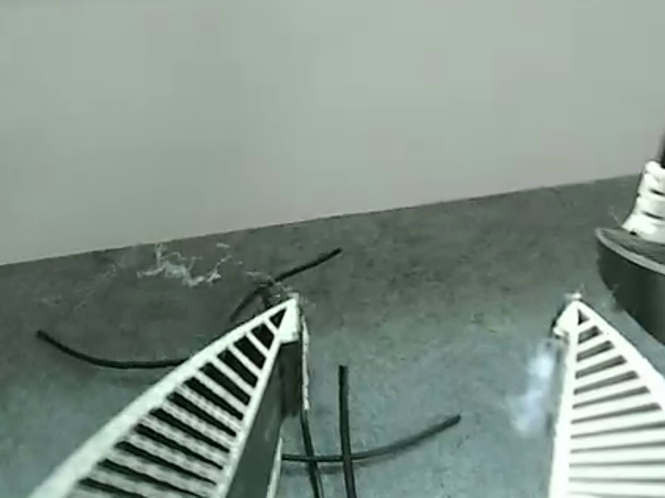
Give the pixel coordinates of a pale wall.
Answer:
(313,68)

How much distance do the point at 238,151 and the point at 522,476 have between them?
10.76 inches

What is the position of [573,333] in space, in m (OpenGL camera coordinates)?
(0.039, -0.014, -0.114)

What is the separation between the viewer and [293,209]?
1.776 ft

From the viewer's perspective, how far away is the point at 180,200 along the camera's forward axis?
50.6cm

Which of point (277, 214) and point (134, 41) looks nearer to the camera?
point (134, 41)

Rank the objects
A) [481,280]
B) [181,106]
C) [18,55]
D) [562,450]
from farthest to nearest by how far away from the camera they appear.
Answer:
[481,280], [181,106], [18,55], [562,450]

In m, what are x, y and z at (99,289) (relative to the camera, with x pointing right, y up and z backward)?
(-0.161, -0.028, -0.497)

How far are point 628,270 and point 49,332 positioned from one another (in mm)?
384

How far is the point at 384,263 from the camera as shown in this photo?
520 millimetres

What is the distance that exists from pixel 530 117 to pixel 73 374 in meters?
0.362

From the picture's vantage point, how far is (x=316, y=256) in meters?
0.522

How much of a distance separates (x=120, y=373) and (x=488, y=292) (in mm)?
254

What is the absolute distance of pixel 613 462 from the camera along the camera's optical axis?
88mm

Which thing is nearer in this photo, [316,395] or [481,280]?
[316,395]

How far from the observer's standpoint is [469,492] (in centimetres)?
41.3

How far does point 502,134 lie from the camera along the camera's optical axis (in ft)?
1.734

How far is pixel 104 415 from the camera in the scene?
43.7 centimetres
